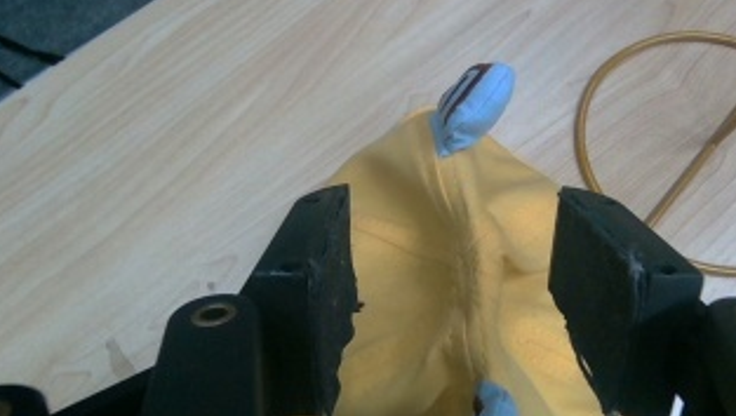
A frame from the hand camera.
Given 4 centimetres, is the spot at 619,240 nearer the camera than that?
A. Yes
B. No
B. No
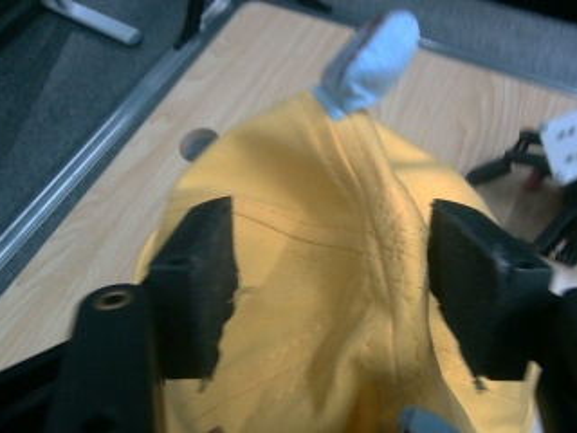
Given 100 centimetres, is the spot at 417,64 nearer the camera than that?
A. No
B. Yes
B. Yes
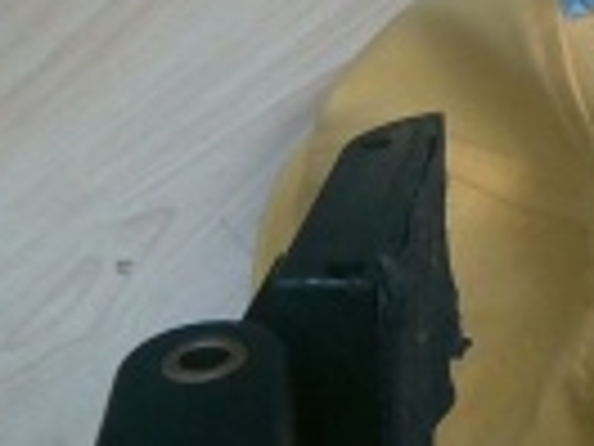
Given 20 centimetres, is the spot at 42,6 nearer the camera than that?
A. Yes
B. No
B. No
